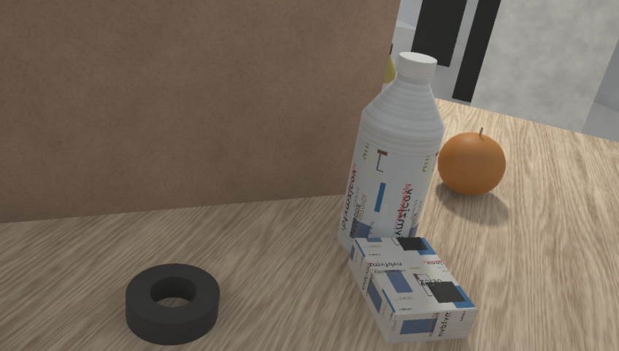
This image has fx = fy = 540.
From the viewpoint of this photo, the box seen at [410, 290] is 15.7 inches away.
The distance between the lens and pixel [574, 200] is 25.5 inches.
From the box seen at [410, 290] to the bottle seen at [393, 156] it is 4.1 inches.
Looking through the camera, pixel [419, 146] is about 16.7 inches away.
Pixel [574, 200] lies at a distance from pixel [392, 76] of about 10.8 inches.
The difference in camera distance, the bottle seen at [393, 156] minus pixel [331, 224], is -3.6 inches.
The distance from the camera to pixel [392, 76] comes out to 28.5 inches.
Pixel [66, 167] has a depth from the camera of 17.5 inches.
